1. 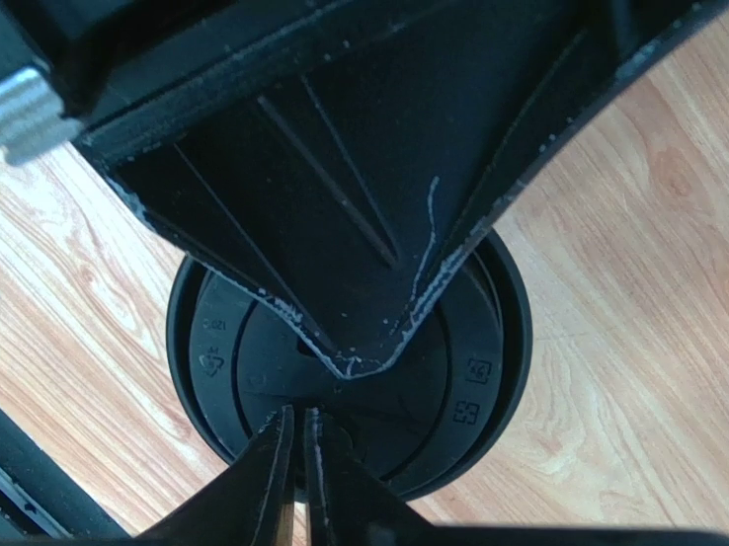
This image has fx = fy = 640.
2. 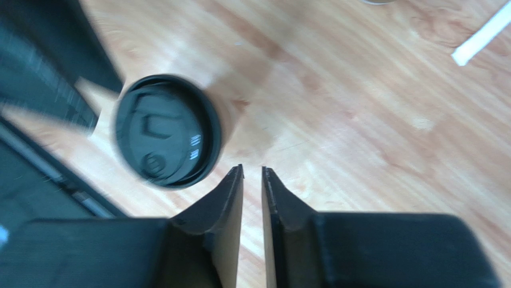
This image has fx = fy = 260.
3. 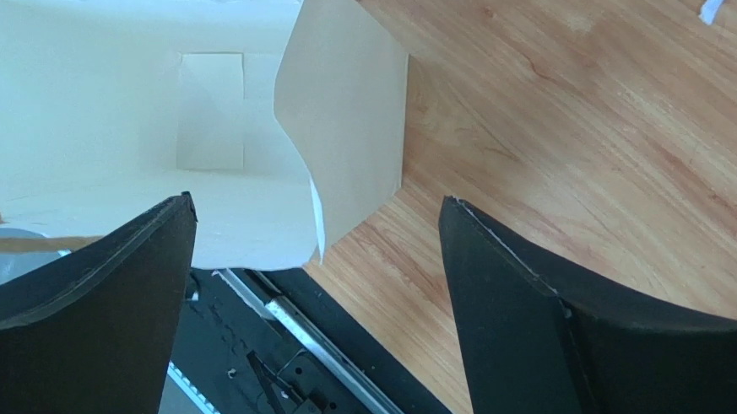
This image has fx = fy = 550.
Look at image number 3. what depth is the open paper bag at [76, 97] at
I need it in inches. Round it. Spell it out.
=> Fourteen inches.
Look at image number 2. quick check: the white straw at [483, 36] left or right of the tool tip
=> Right.
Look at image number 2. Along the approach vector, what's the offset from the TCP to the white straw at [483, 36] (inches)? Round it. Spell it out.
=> Five inches.
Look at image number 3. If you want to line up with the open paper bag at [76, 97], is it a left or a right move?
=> Left.
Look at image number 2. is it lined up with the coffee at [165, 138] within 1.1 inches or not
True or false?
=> False.
